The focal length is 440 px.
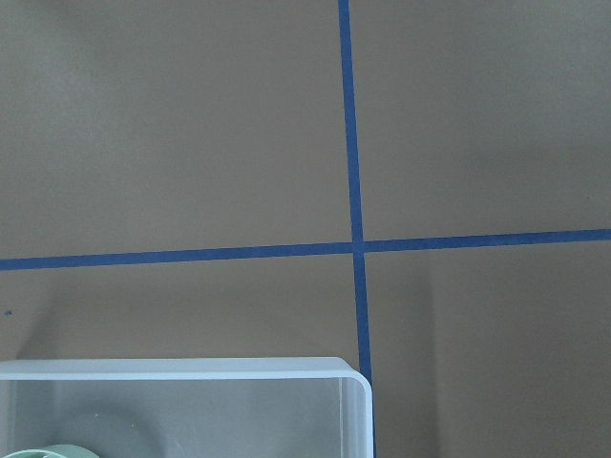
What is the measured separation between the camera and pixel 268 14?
0.420m

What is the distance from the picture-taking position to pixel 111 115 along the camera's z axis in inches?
16.38

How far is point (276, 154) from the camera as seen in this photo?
1.331 feet

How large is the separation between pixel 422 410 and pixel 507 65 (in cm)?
31.8

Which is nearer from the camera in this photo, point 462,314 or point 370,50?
point 462,314

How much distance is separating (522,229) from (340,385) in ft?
0.688

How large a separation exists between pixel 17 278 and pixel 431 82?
1.373 ft

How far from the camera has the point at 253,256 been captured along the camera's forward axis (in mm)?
397

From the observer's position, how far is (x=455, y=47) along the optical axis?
40.9 cm

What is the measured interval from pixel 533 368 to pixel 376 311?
0.141 m

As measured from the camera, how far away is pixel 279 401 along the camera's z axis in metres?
0.382

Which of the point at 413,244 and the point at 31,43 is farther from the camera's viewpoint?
the point at 31,43

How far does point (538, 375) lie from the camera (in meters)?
0.377

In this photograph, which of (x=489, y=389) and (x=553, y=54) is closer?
(x=489, y=389)

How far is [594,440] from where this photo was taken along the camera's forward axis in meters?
0.370

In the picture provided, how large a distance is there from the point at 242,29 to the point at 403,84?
160mm

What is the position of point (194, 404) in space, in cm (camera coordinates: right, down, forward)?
(-9.7, 15.0, 38.5)

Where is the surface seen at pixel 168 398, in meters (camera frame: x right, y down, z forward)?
(-0.119, 0.145, 0.386)

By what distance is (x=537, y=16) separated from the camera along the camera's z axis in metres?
0.409

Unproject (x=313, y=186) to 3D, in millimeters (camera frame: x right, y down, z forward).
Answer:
(7, -41, 401)

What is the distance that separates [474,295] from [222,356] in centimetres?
22.6
